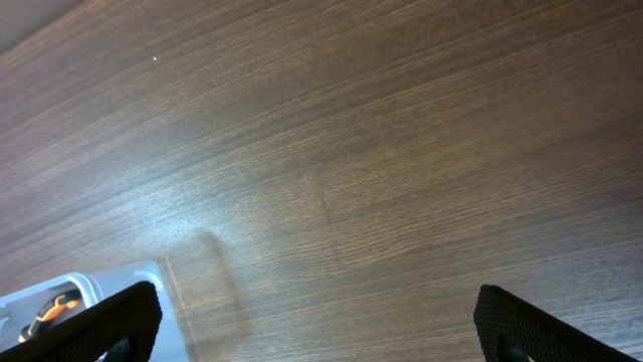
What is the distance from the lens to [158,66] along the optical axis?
1.172ft

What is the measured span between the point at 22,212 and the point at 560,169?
1.933 feet

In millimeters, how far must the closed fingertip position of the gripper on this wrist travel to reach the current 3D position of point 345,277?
225

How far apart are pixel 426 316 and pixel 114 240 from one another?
346mm

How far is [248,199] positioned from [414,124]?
6.97 inches

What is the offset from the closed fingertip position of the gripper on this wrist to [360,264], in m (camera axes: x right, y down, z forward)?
(0.039, 0.045, 0.212)

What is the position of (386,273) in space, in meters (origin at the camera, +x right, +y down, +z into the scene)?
(0.063, 0.086, 0.301)

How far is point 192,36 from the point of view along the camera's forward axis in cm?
34.7

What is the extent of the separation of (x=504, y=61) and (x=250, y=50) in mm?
237

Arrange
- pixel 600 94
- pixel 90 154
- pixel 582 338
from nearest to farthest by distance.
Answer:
pixel 582 338
pixel 600 94
pixel 90 154

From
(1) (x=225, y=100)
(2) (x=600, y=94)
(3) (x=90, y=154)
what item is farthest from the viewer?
(3) (x=90, y=154)

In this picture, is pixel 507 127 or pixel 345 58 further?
pixel 345 58

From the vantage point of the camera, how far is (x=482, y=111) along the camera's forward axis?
281 mm

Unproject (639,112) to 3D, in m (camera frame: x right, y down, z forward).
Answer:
(0.253, -0.053, 0.255)

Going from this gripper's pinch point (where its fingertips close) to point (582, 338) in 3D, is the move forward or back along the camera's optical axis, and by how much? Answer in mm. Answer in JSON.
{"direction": "back", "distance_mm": 31}

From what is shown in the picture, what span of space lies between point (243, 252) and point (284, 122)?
0.458ft

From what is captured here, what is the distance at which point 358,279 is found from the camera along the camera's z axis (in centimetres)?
30.7

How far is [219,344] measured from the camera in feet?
1.120

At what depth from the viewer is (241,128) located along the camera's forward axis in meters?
0.334

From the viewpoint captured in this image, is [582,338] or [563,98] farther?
[563,98]

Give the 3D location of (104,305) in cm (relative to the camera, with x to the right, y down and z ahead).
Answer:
(-5.0, 2.9, 7.5)

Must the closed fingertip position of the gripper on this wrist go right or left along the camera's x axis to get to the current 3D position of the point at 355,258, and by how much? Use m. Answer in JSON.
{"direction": "right", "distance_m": 0.035}

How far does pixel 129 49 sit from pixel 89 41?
2.26 inches

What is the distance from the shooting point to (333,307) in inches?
12.32

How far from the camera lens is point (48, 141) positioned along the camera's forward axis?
1.292ft

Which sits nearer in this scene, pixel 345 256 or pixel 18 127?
pixel 345 256

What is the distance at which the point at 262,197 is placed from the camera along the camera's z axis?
32.9 centimetres
